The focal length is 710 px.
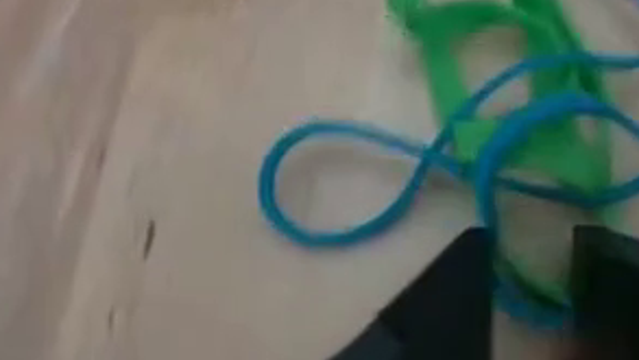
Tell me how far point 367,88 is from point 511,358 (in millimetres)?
52

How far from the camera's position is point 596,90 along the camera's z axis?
11.6 cm

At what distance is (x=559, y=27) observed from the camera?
12.0 centimetres

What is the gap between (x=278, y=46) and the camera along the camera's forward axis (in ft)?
0.43

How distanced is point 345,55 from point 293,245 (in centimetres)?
3.5

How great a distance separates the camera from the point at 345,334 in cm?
11.6

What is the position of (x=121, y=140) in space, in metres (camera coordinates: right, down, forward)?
(-0.034, -0.007, 0.133)

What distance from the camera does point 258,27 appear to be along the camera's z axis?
0.13m

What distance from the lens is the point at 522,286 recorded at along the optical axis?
0.11 m

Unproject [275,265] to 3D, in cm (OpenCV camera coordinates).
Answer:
(-0.6, 1.4, 12.1)

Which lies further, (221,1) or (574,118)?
(221,1)

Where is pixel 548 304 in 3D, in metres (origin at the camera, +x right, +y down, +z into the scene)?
(0.037, 0.020, 0.110)

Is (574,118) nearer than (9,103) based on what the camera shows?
Yes

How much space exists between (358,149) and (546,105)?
0.109 feet

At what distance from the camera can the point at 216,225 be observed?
125 mm

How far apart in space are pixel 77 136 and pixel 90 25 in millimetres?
22

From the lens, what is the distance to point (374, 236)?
11.9 centimetres

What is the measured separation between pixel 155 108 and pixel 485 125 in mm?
59

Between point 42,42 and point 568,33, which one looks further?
point 42,42

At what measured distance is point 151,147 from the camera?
131 millimetres

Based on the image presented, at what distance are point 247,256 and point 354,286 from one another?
0.02m
